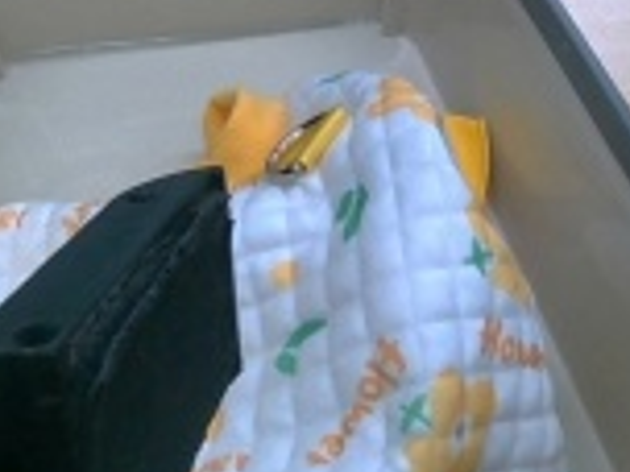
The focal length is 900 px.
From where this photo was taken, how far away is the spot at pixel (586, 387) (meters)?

About 0.268 m

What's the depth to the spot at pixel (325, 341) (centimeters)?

About 19.7 cm

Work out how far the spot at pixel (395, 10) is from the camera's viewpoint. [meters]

About 0.369 m

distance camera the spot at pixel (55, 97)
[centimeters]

About 35.2 cm

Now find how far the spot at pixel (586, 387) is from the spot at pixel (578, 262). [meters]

About 0.039 m

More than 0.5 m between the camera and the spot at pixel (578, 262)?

No

